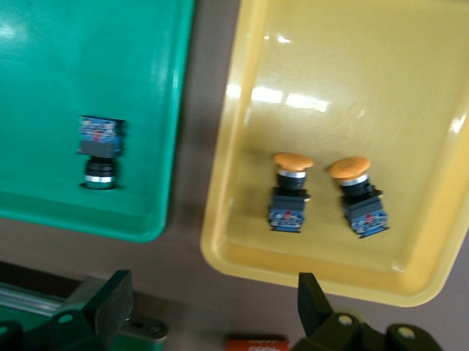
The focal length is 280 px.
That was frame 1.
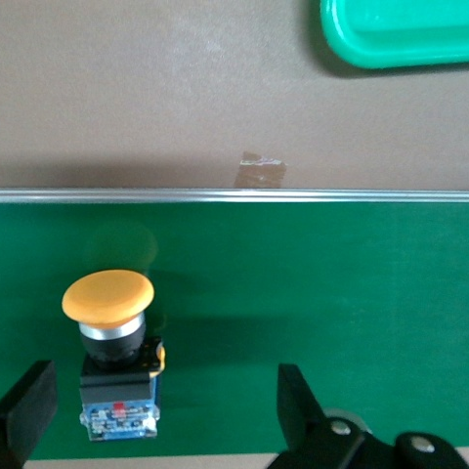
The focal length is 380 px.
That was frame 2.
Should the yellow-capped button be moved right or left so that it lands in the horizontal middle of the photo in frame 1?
left
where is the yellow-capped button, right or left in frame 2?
left
